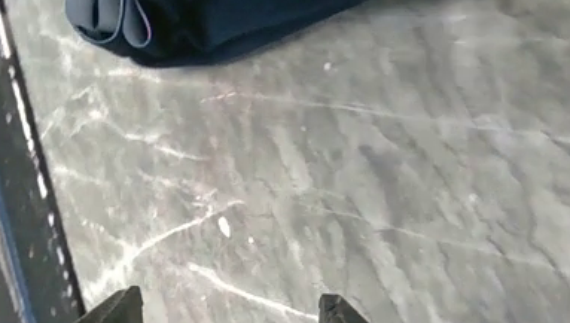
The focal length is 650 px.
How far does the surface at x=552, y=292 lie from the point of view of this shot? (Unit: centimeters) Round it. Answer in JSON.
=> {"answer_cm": 17}
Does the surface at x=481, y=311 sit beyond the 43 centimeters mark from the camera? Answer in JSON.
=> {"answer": false}
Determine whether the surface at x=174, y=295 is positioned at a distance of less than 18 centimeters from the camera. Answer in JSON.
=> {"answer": false}
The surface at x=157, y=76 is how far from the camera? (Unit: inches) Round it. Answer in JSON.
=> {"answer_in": 11}
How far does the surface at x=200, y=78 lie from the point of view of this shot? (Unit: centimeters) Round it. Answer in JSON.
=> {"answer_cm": 26}
